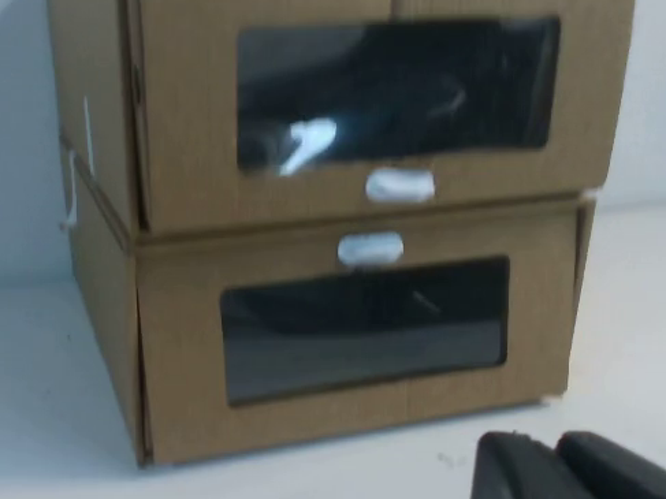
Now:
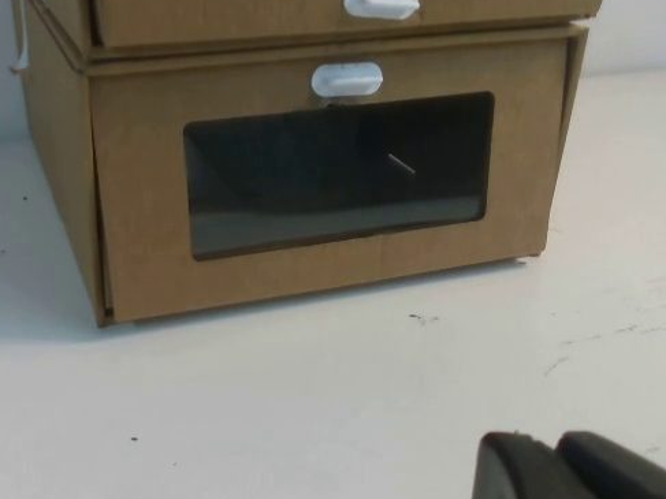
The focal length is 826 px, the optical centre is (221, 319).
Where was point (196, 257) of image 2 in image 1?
[232, 405]
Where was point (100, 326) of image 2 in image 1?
[140, 466]
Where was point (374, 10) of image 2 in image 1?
[393, 195]
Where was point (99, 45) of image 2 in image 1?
[146, 230]
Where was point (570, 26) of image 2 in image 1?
[579, 197]
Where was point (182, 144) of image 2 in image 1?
[219, 307]
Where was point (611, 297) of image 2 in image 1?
[632, 442]
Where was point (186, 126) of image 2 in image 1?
[223, 291]
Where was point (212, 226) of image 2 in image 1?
[247, 375]
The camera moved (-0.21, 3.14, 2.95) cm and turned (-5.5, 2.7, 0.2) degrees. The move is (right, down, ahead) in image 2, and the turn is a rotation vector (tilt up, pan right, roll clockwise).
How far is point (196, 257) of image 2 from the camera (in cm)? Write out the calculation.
Match in image 1: (232, 405)
Lens distortion: small
Corrected for the turn = (232, 405) rotated by (5.5, -2.7, -0.2) degrees = (193, 325)
Shift in y = 325 - 257 = 68 px
Pixels from centre = 325 - 319 = 6 px
Depth = (focal length * move down - pixels from centre * move ahead) / shift = (826 * 3.14 - 6 * 2.95) / 68 = (2593.64 - 17.7) / 68 = 2575.94 / 68 = 37.9 cm
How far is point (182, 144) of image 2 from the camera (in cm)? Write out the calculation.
Match in image 1: (219, 307)
Lens distortion: small
Corrected for the turn = (219, 307) rotated by (5.5, -2.7, -0.2) degrees = (180, 227)
Shift in y = 227 - 144 = 83 px
Pixels from centre = 227 - 319 = -92 px
Depth = (focal length * move down - pixels from centre * move ahead) / shift = (826 * 3.14 - (-92) * 2.95) / 83 = (2593.64 - (-271.4)) / 83 = 2865.04 / 83 = 34.5 cm
